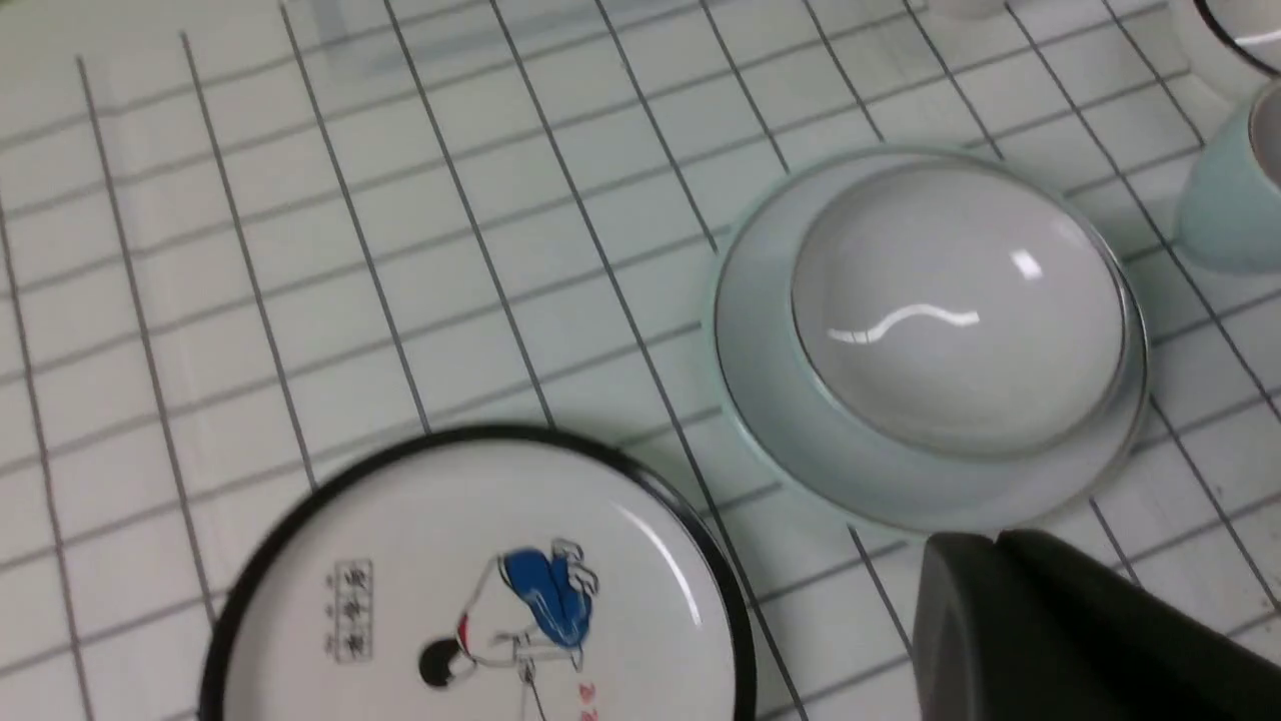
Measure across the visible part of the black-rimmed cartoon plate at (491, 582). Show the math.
Actual span ≈ 17.3 cm
Edge pixels: (242, 573), (731, 573)
Span in pixels = 731 − 242 = 489 px
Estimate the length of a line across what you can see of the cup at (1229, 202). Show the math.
Actual span ≈ 6.9 cm
Edge pixels: (1229, 119), (1229, 271)
Span in pixels = 271 − 119 = 152 px
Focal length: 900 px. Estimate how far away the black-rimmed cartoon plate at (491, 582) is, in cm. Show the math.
Distance = focal length × actual span / span in pixels = 900 × 17.3 / 489 = 31.8 cm
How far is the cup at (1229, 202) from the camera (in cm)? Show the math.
Distance = focal length × actual span / span in pixels = 900 × 6.9 / 152 = 40.9 cm
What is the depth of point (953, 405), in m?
0.363
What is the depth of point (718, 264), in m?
0.373
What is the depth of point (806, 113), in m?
0.426
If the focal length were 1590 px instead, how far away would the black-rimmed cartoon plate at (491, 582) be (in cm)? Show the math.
Distance = focal length × actual span / span in pixels = 1590 × 17.3 / 489 = 56.3 cm
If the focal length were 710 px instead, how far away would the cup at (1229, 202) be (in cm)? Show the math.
Distance = focal length × actual span / span in pixels = 710 × 6.9 / 152 = 32.2 cm
